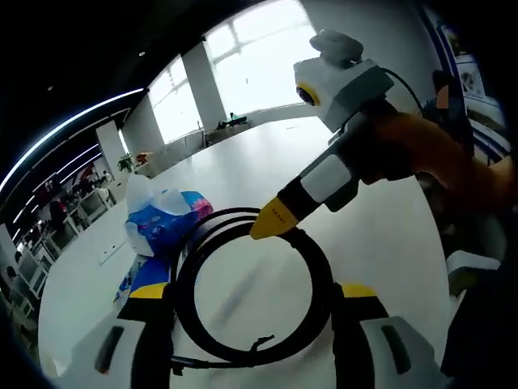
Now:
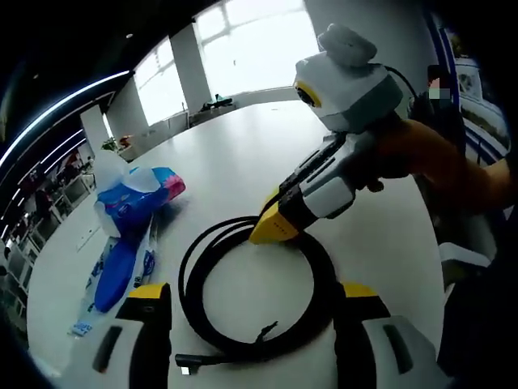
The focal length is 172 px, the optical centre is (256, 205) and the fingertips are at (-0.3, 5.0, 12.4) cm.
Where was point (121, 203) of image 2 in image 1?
[153, 224]
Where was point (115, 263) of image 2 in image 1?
[146, 280]
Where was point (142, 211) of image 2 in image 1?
[174, 233]
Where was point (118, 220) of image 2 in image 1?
[152, 240]
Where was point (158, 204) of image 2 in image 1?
[188, 227]
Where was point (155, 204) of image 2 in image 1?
[186, 227]
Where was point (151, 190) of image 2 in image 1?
[182, 213]
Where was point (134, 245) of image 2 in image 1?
[167, 265]
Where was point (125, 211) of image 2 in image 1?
[159, 232]
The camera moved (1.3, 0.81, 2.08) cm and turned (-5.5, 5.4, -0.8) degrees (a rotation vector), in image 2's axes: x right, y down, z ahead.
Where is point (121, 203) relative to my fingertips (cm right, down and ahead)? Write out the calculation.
Same point in image 1: (153, 224)
Lens distortion: too large to triangulate
Estimated depth ≈ 16.5 cm
Right of the camera ≈ -16.9 cm
Down from the camera ≈ -0.3 cm
From the fingertips = (right, down, depth) - fingertips = (-16.9, -0.3, 16.5) - (-0.3, 5.0, 12.4) = (-16.6, -5.3, 4.1) cm
Is that point where the fingertips would close? no
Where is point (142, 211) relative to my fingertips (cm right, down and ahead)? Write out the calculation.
Same point in image 1: (174, 233)
Lens distortion: too large to triangulate
Estimated depth ≈ 18.7 cm
Right of the camera ≈ -14.8 cm
Down from the camera ≈ 0.8 cm
From the fingertips = (right, down, depth) - fingertips = (-14.8, 0.8, 18.7) - (-0.3, 5.0, 12.4) = (-14.5, -4.2, 6.3) cm
Is that point where the fingertips would close? no
